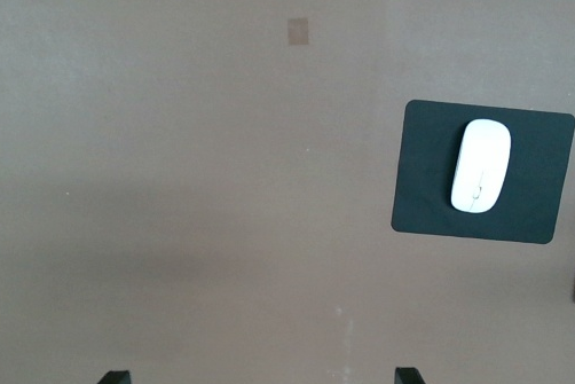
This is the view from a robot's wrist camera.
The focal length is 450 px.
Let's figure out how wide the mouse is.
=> Roughly 5.9 centimeters.
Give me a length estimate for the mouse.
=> Roughly 11.1 centimeters.
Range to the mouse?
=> Roughly 52.0 centimeters.
